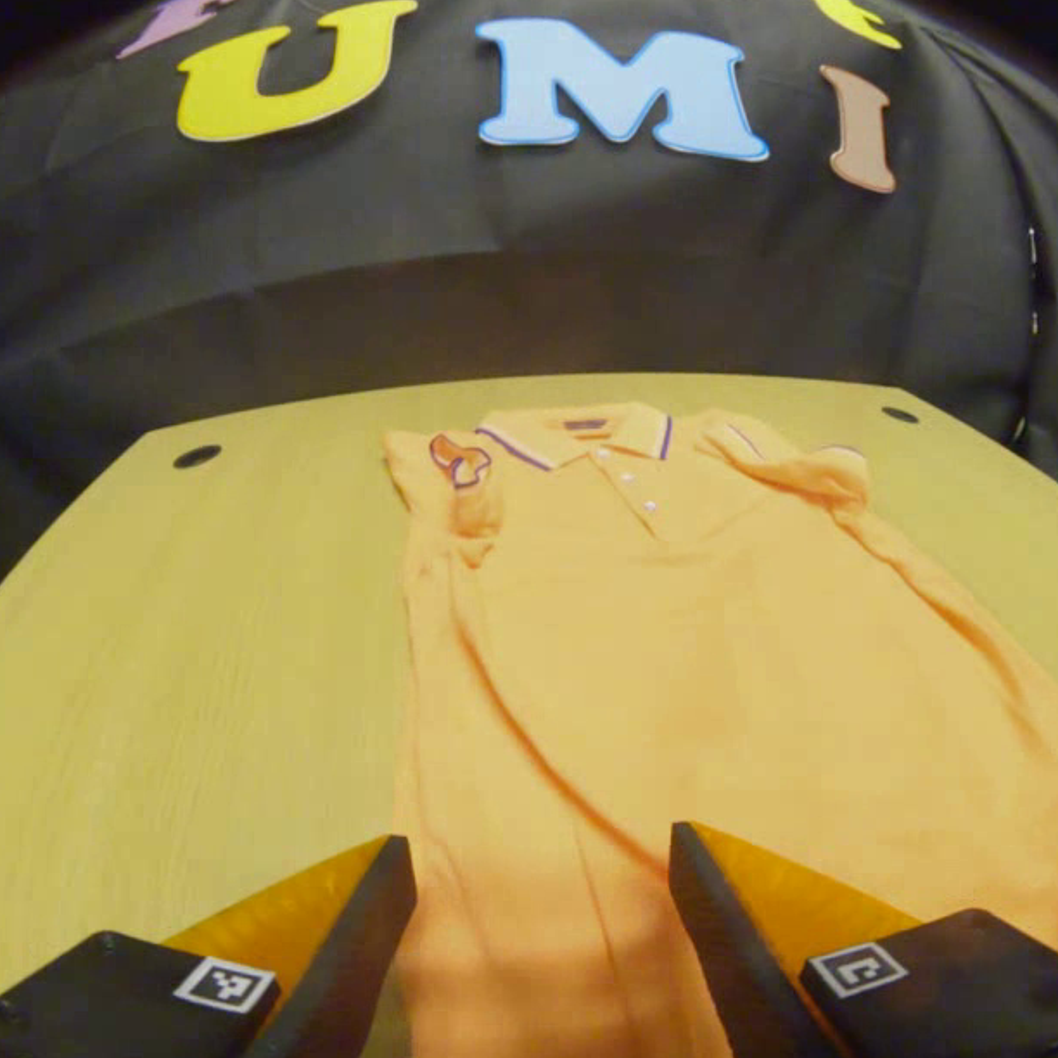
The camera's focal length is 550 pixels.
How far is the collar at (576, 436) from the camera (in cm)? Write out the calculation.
Actual span ≈ 15.7 cm
Edges: (499, 442), (672, 430)
Span in the image = √((672 − 499)² + (442 − 430)²) = 173 px
Distance = focal length × actual span / span in the image = 550 × 15.7 / 173 = 49.9 cm
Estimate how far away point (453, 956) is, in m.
0.15
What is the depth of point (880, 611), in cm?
27.7
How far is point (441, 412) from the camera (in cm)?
56.8
